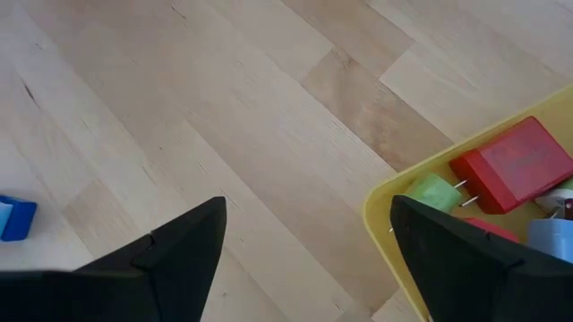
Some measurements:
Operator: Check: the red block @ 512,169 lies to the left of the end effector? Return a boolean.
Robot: false
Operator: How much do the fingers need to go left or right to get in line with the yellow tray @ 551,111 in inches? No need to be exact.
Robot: 7 right
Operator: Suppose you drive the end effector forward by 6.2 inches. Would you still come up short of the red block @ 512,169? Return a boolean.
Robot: false
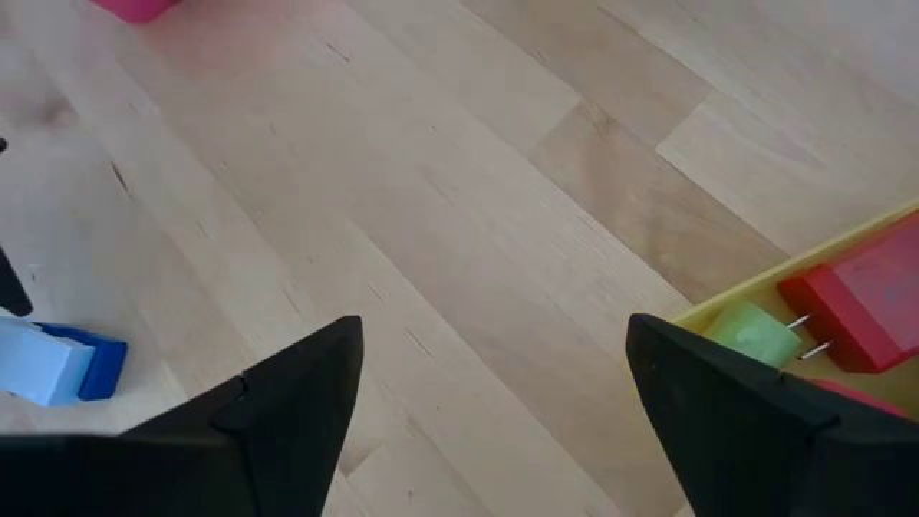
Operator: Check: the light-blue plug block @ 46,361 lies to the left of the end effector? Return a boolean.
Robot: true
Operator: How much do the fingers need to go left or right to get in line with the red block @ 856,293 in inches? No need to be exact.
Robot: 6 right
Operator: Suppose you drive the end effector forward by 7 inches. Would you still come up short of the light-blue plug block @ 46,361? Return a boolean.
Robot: false
